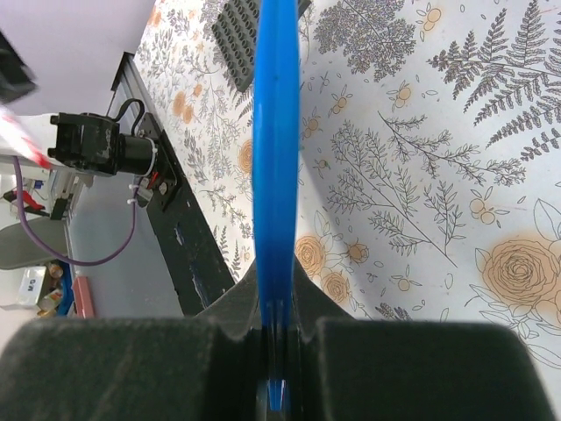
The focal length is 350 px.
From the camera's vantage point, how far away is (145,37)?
67.1cm

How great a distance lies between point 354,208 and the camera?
0.969ft

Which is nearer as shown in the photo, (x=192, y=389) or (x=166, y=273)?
(x=192, y=389)

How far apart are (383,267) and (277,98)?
0.234 m

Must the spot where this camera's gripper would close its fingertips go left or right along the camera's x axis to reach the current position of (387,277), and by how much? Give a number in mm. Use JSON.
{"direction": "right", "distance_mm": 84}

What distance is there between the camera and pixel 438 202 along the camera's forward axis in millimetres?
245

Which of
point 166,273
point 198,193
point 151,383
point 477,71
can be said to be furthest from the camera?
point 166,273

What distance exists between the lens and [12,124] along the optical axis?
134mm

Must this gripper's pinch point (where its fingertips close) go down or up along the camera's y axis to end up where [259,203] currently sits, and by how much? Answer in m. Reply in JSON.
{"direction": "up", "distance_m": 0.021}

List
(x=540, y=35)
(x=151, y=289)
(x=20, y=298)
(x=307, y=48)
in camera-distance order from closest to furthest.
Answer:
(x=540, y=35) < (x=307, y=48) < (x=151, y=289) < (x=20, y=298)

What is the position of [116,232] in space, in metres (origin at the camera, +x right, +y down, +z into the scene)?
(-0.338, 0.038, 0.703)

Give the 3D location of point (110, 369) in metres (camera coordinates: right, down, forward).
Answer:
(-0.016, 0.014, 0.031)

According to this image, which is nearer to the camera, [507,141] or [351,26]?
[507,141]

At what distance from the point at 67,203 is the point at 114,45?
1.724 ft

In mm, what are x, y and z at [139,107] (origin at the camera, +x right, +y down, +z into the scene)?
(-270, -205, 656)

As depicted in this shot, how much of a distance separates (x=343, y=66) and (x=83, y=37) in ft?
2.014

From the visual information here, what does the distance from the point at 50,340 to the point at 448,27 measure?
30.0cm

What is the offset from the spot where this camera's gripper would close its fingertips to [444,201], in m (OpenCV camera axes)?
(0.117, -0.028, 0.093)

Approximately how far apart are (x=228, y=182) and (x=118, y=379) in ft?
1.333

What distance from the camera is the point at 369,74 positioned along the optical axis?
0.295 meters

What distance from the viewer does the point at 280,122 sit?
0.062 m

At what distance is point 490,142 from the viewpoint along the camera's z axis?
22.4 centimetres

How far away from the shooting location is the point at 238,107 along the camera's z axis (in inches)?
16.82

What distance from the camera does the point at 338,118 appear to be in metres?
0.314

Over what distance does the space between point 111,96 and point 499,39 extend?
78.8 cm

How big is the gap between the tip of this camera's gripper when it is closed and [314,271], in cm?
17.9

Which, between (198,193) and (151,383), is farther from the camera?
(198,193)
